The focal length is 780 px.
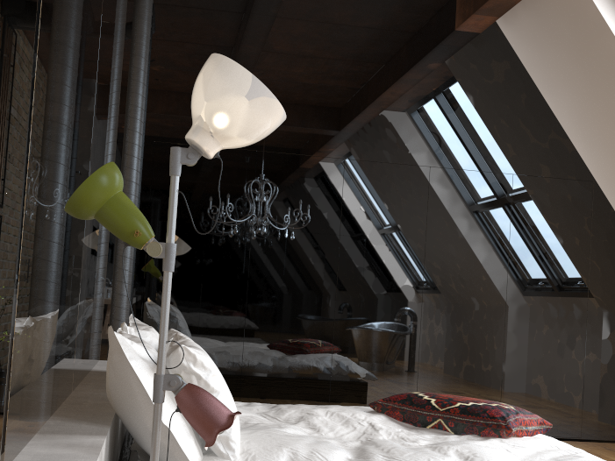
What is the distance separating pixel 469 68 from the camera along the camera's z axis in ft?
19.9

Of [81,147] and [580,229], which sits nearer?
[81,147]

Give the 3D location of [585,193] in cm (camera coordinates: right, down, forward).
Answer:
(215, -29, 618)

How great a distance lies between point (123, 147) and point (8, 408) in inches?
147

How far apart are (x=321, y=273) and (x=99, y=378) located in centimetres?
236

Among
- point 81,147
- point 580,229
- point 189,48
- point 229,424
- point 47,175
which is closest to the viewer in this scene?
point 229,424

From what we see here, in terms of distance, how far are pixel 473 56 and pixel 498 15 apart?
43 cm

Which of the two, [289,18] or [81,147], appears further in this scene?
[289,18]

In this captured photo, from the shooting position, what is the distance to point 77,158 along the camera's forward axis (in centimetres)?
281

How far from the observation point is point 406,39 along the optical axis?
19.7 feet

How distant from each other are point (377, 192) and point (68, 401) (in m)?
3.42

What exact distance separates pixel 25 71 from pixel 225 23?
1.48 metres

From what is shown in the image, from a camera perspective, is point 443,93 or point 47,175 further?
point 443,93

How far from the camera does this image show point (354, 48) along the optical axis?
5921mm

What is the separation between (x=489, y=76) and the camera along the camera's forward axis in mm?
6100

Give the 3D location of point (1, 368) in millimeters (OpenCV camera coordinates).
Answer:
(-2134, 962, 5286)

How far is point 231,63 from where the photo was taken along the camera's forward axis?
1.98 meters

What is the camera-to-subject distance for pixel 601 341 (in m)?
6.12

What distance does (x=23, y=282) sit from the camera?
6.20 feet

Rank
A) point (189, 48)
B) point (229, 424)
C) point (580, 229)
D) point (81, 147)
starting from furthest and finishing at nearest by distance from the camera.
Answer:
point (580, 229) > point (189, 48) > point (81, 147) > point (229, 424)

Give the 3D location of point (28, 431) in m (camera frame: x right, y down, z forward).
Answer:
(-0.78, 0.56, 2.12)

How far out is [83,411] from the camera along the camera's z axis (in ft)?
8.92

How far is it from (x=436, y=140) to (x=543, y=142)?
33.8 inches
